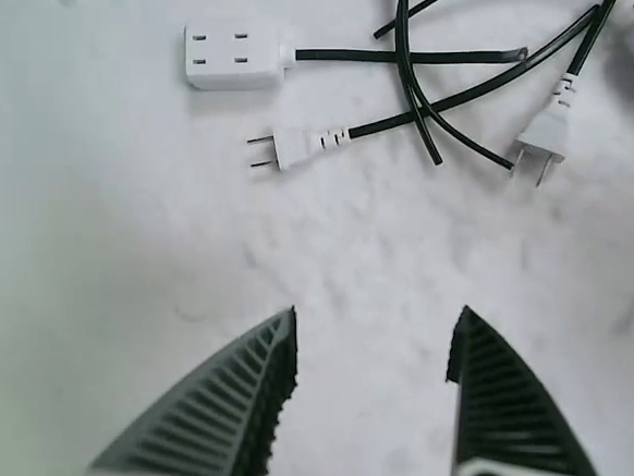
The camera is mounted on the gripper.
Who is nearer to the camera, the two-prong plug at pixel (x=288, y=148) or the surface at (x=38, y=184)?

the two-prong plug at pixel (x=288, y=148)

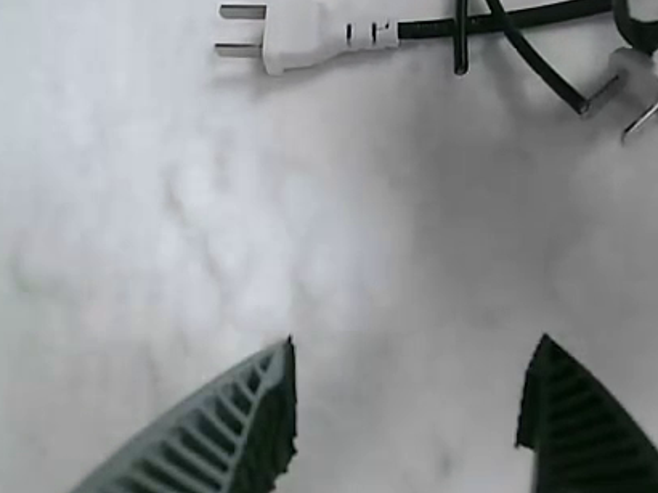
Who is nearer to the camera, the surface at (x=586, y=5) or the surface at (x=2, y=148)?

the surface at (x=586, y=5)

